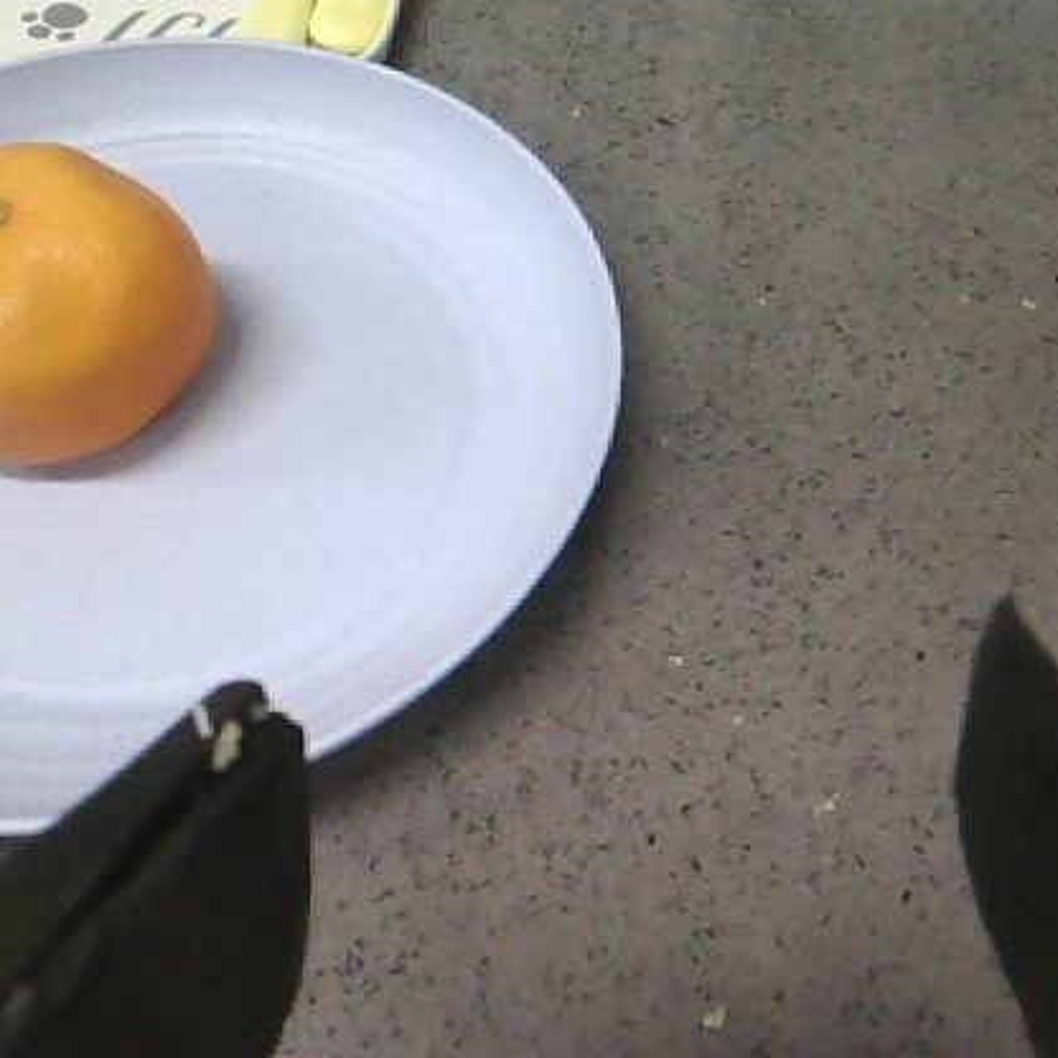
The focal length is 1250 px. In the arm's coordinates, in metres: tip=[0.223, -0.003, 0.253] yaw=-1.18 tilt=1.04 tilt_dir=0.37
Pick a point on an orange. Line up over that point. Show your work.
Orange: pixel (34, 301)
Where the gripper would land: below the image
Gap right in the image ≈ -0.119 m
Gap up in the image ≈ 0.138 m
Image right, in the arm's axes = (cos(yaw), sin(yaw)) = (cos(-1.18), sin(-1.18)) = (0.381, -0.925)
Image up, in the arm's axes = (-sin(yaw), cos(yaw)) = (0.925, 0.381)
Move = gap right × image right + gap up × image up = -0.119 × (0.381, -0.925) + 0.138 × (0.925, 0.381) = (0.082, 0.163) m
Target = tip + move = (0.223, -0.003) + (0.082, 0.163) = (0.305, 0.160) m
Distance to move = √(0.082² + 0.163²) = 0.182 m
Lined up before moving (within 0.02 m)? 0.182 ≥ 0.02, so no
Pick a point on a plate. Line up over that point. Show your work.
Plate: pixel (372, 471)
Where the gripper would land: below the image
Gap right in the image ≈ -0.055 m
Gap up in the image ≈ 0.131 m
Image right, in the arm's axes = (cos(yaw), sin(yaw)) = (cos(-1.18), sin(-1.18)) = (0.381, -0.925)
Image up, in the arm's axes = (-sin(yaw), cos(yaw)) = (0.925, 0.381)
Move = gap right × image right + gap up × image up = -0.055 × (0.381, -0.925) + 0.131 × (0.925, 0.381) = (0.100, 0.101) m
Target = tip + move = (0.223, -0.003) + (0.100, 0.101) = (0.323, 0.098) m
Distance to move = √(0.100² + 0.101²) = 0.142 m
Lined up before moving (within 0.02 m)? 0.142 ≥ 0.02, so no
